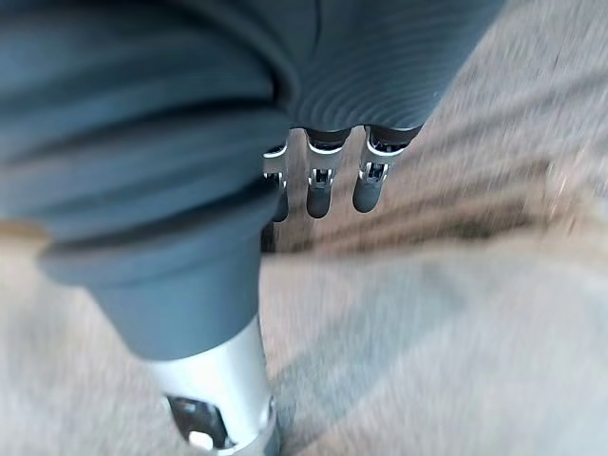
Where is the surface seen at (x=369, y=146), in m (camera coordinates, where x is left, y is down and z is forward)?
(-0.034, -0.044, 0.137)

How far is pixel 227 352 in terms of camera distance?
0.240 ft

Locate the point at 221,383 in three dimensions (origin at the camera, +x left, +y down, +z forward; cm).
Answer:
(2.0, 3.7, 7.5)

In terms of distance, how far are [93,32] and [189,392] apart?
0.246 feet

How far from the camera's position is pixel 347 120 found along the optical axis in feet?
0.26

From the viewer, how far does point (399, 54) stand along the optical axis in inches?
2.45

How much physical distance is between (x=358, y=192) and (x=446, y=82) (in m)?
0.10

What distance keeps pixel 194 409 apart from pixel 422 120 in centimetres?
10.5

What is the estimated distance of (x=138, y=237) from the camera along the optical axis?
5.4 centimetres

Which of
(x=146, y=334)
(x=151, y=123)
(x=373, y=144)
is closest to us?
(x=151, y=123)

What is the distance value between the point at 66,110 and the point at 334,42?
4.7cm

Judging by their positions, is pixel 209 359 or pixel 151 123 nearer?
pixel 151 123

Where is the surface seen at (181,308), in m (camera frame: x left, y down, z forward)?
(0.025, 0.015, 0.063)

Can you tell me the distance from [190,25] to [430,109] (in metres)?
0.07

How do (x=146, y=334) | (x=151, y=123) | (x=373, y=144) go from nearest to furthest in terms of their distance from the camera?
(x=151, y=123)
(x=146, y=334)
(x=373, y=144)

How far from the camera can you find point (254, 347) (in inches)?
3.18

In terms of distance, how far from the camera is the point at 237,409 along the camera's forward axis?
80 mm

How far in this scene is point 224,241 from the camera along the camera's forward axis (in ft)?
0.20

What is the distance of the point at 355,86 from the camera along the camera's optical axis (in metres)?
0.07

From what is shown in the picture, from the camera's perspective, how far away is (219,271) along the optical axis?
64 millimetres

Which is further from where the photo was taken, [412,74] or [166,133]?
[412,74]

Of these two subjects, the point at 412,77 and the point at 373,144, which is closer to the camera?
the point at 412,77

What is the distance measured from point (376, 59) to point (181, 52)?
4.2 centimetres
